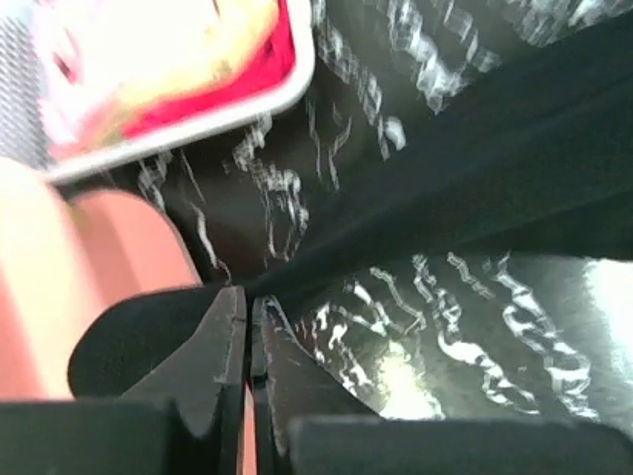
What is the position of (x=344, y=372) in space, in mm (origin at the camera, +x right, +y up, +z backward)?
(23, -115, -515)

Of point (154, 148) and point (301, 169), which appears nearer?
point (154, 148)

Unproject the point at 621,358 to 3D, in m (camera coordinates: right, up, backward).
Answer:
(0.223, -0.089, -0.463)

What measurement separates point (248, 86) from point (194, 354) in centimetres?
40.8

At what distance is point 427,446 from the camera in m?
0.033

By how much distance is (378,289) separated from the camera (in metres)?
0.514

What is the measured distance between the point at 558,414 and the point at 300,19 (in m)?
0.354

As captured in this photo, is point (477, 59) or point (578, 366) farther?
point (477, 59)

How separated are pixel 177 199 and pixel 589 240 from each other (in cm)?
35.5

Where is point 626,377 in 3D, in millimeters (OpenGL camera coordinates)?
(225, -102, -461)

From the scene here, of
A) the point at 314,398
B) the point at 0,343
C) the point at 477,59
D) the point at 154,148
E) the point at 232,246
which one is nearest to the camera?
the point at 314,398

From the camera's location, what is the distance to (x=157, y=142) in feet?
1.513

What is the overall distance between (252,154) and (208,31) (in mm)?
122

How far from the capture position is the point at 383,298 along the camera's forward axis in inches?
20.17

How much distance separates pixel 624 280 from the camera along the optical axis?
1.531 ft

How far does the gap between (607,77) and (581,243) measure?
0.409ft

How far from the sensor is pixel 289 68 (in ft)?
1.532

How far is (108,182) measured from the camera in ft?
1.926

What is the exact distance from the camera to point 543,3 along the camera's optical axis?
500 mm

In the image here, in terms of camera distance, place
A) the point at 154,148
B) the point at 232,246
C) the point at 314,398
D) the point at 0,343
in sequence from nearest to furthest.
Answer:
the point at 314,398 → the point at 0,343 → the point at 154,148 → the point at 232,246

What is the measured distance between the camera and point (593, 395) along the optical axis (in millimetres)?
466

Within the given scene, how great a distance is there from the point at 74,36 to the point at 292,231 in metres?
0.282

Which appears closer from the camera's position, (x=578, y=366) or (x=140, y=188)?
(x=578, y=366)
